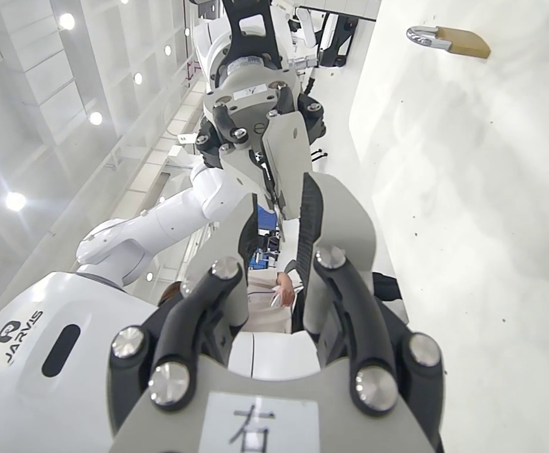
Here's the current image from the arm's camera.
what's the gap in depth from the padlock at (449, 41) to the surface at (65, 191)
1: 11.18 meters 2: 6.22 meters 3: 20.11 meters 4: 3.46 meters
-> 4
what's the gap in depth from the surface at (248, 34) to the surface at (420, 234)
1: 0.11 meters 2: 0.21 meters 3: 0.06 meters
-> 1
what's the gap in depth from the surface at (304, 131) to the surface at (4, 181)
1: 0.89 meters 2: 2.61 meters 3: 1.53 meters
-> 2
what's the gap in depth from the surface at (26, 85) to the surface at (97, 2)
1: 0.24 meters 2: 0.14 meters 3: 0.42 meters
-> 3
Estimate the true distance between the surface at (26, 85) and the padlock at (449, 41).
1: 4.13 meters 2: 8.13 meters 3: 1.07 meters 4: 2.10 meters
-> 1
